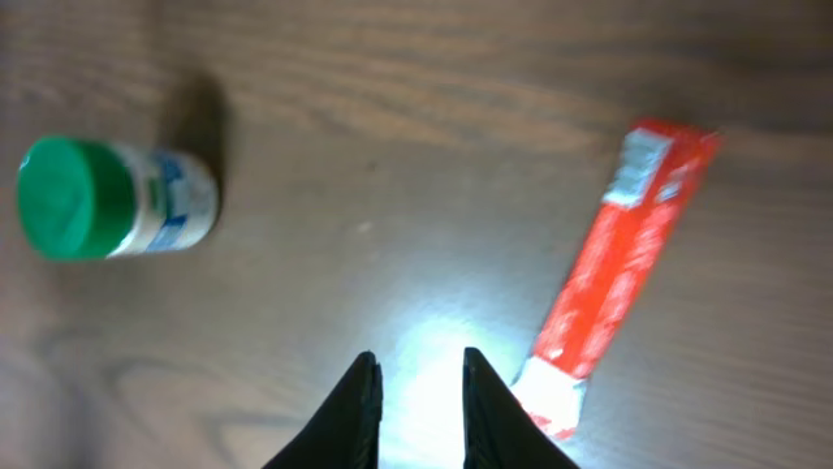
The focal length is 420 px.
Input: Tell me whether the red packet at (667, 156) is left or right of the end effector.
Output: Right.
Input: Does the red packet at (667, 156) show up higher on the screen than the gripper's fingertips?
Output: Yes.
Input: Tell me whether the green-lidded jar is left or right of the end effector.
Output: Left.
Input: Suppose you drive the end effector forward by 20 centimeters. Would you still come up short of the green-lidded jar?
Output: No.
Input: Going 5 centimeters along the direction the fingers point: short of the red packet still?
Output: Yes.
